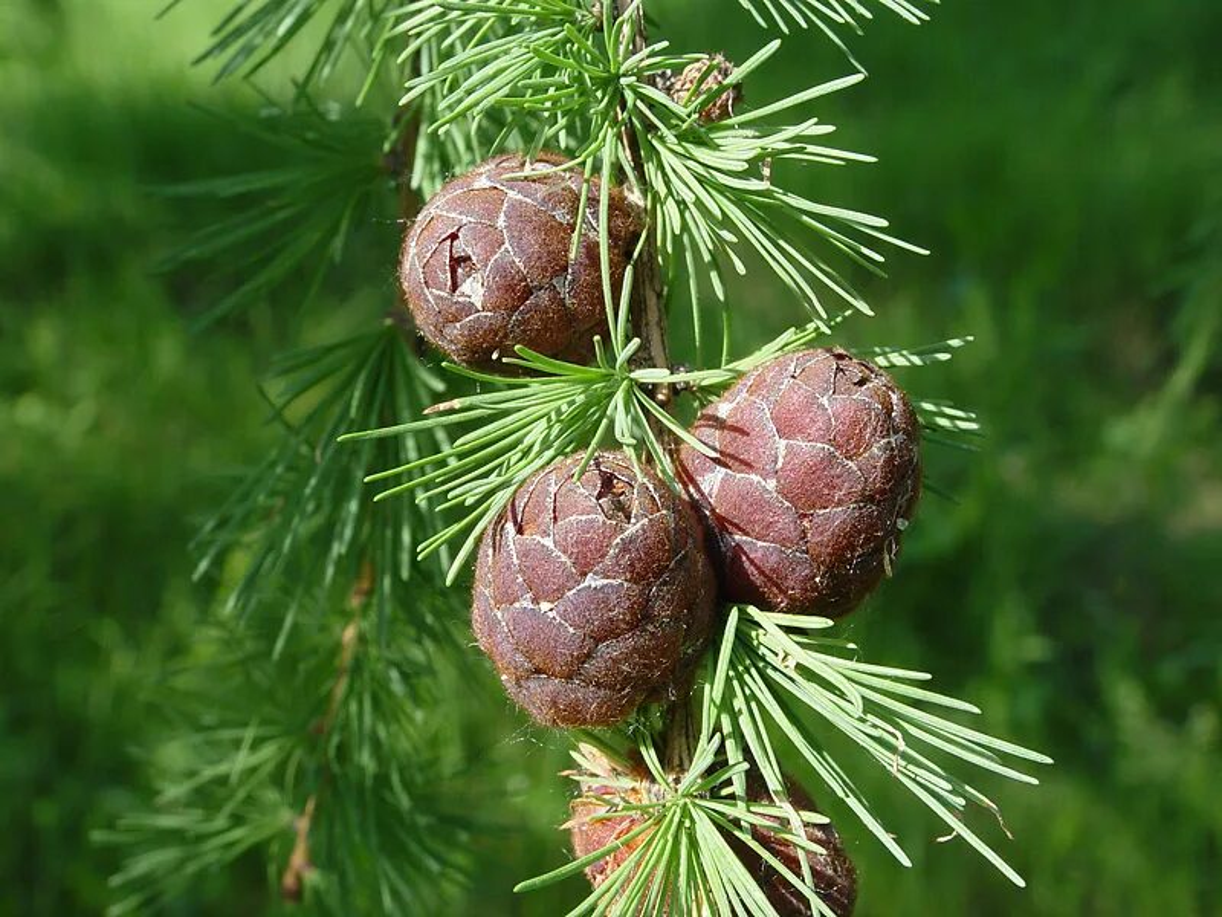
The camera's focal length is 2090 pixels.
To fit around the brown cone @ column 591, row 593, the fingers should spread 22 mm.
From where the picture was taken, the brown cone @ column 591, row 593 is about 195 mm away.
